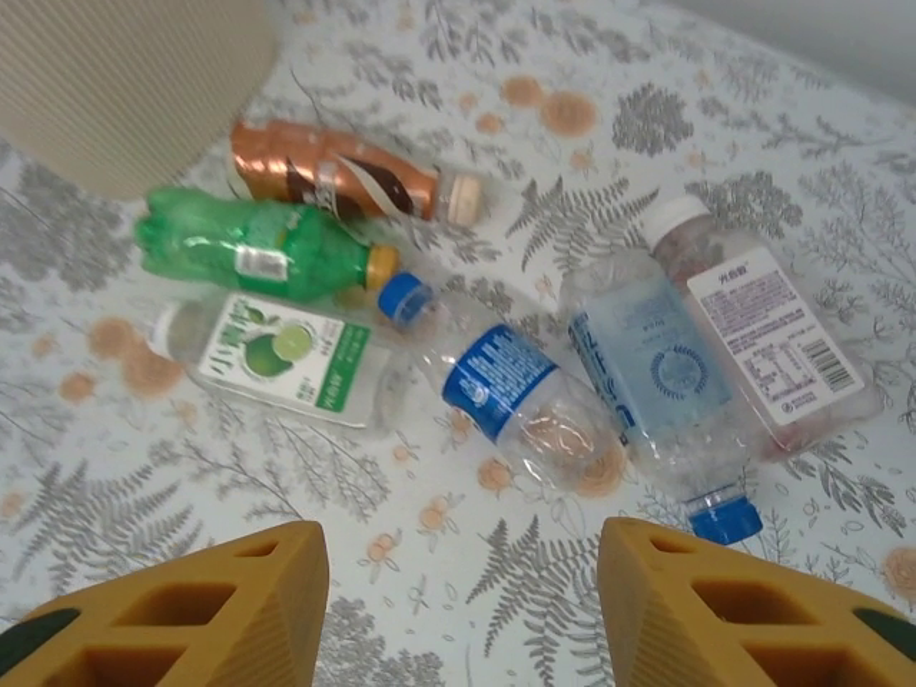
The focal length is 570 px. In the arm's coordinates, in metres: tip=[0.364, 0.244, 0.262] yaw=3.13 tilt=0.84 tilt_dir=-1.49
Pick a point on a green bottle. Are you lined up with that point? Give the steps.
Green bottle: at (288, 251)
Where the gripper would land if lowered straight down: (503, 559)
Error right in the picture ≈ -0.121 m
Error up in the picture ≈ 0.172 m
Picture right, in the arm's axes = (cos(yaw), sin(yaw)) = (cos(3.13), sin(3.13)) = (-1.000, 0.012)
Picture up, in the arm's axes = (-sin(yaw), cos(yaw)) = (-0.012, -1.000)
Move = error right · picture right + error up · picture up = -0.121 · (-1.000, 0.012) + 0.172 · (-0.012, -1.000) = (0.119, -0.173) m
Goal = tip + move = (0.364, 0.244) + (0.119, -0.173) = (0.483, 0.071) m
Distance to move = √(0.119² + (-0.173)²) = 0.210 m
Lined up (within 0.02 m)? 0.210 ≥ 0.02, so no
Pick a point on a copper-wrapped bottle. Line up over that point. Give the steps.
Copper-wrapped bottle: at (284, 161)
Where the gripper would land if lowered straight down: (503, 559)
Error right in the picture ≈ -0.129 m
Error up in the picture ≈ 0.234 m
Picture right, in the arm's axes = (cos(yaw), sin(yaw)) = (cos(3.13), sin(3.13)) = (-1.000, 0.012)
Picture up, in the arm's axes = (-sin(yaw), cos(yaw)) = (-0.012, -1.000)
Move = error right · picture right + error up · picture up = -0.129 · (-1.000, 0.012) + 0.234 · (-0.012, -1.000) = (0.126, -0.236) m
Goal = tip + move = (0.364, 0.244) + (0.126, -0.236) = (0.490, 0.008) m
Distance to move = √(0.126² + (-0.236)²) = 0.268 m
Lined up already (within 0.02 m)? 0.268 ≥ 0.02, so no
